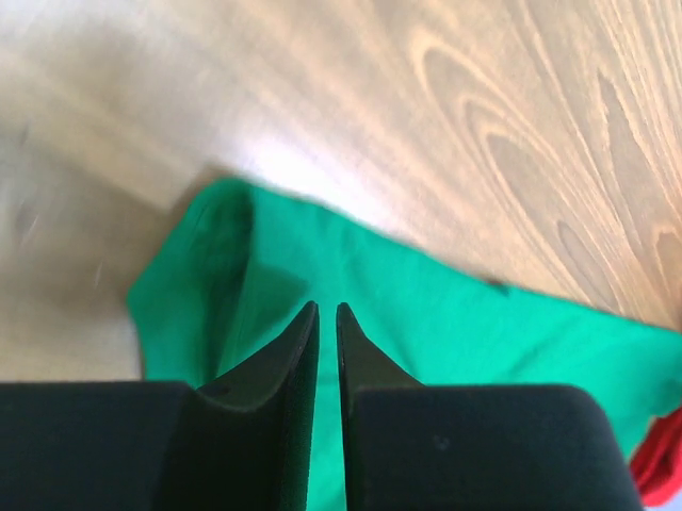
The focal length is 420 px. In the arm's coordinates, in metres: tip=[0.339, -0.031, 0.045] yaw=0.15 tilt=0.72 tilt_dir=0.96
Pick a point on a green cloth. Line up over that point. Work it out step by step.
Green cloth: pixel (252, 252)
Going straight down, the gripper lands at: (291, 283)
Error right in the image ≈ -0.016 m
Error up in the image ≈ 0.017 m
Image right, in the arm's axes = (cos(yaw), sin(yaw)) = (cos(0.15), sin(0.15)) = (0.989, 0.149)
Image up, in the arm's axes = (-sin(yaw), cos(yaw)) = (-0.149, 0.989)
Move = error right · image right + error up · image up = -0.016 · (0.989, 0.149) + 0.017 · (-0.149, 0.989) = (-0.018, 0.014) m
Target = tip + move = (0.339, -0.031) + (-0.018, 0.014) = (0.321, -0.017) m
Distance to move = √((-0.018)² + 0.014²) = 0.023 m
Already lined up (within 0.02 m)? 0.023 ≥ 0.02, so no
